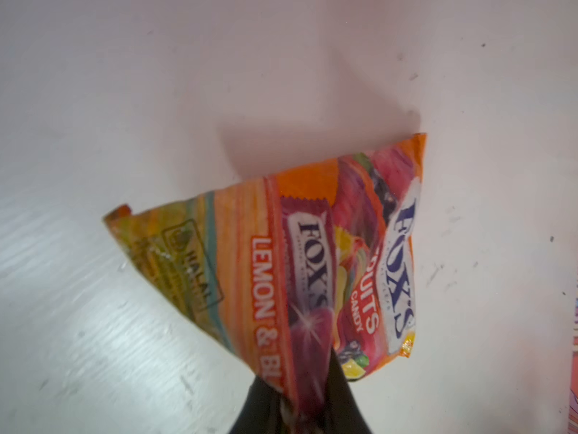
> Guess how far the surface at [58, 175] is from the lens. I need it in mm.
90 millimetres.
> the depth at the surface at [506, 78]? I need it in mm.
160 millimetres.
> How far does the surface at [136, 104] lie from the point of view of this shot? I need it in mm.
91 millimetres.
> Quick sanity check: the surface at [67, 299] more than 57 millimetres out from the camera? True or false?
True.
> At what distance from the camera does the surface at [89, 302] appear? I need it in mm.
106 millimetres.
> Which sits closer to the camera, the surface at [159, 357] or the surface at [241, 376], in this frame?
The surface at [159, 357].
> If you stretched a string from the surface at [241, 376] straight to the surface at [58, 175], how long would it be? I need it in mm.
130 millimetres.
